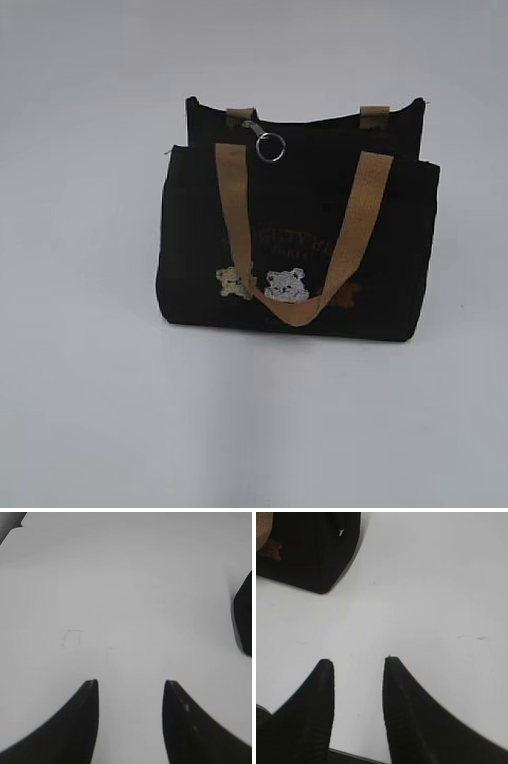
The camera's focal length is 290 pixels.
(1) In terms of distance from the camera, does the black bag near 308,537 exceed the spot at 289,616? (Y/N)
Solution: N
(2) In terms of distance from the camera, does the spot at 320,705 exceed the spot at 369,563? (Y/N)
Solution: N
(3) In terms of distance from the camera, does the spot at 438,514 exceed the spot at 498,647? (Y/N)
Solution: Y
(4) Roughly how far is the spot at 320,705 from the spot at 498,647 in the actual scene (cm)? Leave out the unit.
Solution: 34.6
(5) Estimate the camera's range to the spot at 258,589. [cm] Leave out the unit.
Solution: 42.0
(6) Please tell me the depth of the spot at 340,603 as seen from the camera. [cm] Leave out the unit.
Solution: 41.3
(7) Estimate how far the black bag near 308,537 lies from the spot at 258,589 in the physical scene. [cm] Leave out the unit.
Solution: 13.4
